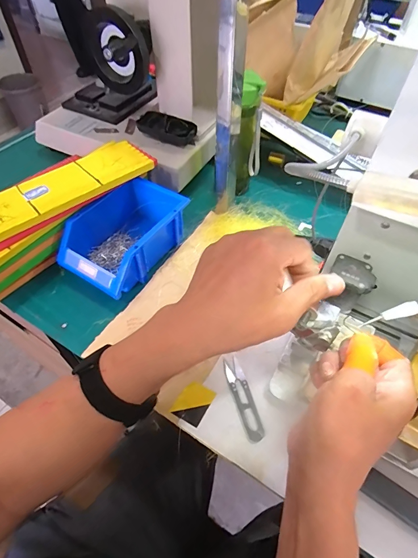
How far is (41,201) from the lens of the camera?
0.477 metres

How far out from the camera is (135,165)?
513mm

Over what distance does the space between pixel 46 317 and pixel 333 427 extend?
0.409m

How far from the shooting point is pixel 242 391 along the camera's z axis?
1.324 ft

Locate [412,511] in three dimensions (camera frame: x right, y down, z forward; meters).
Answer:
(0.205, 0.234, 0.333)

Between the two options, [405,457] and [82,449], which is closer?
[82,449]

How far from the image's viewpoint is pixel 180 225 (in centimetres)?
51.7

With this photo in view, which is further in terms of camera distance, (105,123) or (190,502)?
(105,123)

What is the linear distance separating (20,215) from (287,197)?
1.482 ft

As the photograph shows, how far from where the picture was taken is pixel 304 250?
281mm

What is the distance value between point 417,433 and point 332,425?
0.084 metres

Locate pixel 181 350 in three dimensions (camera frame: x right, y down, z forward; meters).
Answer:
(-0.021, 0.053, 0.247)

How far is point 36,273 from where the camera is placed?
52.2 cm

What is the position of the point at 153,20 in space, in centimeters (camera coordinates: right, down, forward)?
(-9.0, -41.6, 53.1)

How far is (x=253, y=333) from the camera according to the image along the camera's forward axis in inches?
9.86

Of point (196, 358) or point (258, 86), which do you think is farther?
point (258, 86)

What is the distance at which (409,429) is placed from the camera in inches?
10.25

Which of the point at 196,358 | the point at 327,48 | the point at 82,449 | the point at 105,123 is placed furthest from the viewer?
the point at 105,123

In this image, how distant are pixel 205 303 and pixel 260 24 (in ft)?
1.912

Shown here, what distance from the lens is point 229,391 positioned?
0.405 meters

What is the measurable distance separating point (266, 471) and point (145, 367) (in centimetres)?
20.3

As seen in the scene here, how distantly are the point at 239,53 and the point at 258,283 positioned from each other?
305 mm

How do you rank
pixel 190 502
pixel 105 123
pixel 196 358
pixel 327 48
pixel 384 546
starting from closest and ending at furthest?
pixel 196 358, pixel 384 546, pixel 190 502, pixel 327 48, pixel 105 123
